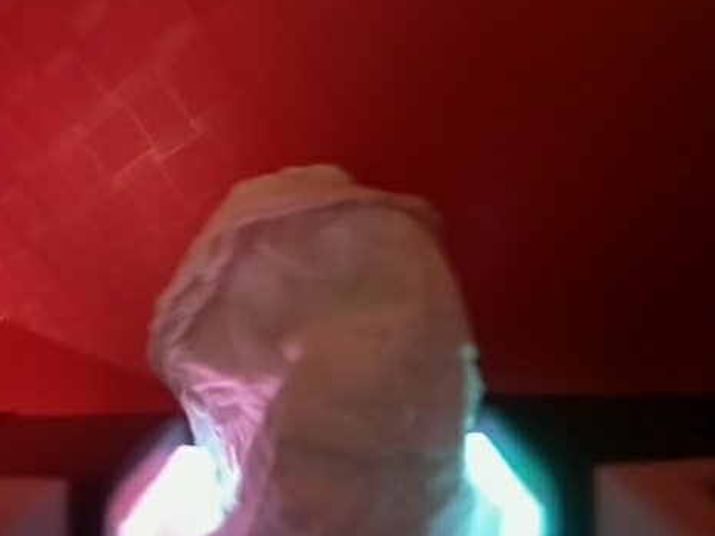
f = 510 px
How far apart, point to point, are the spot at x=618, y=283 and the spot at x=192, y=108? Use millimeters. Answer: 64 mm
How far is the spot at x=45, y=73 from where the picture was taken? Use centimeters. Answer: 7 cm
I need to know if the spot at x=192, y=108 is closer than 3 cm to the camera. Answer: No
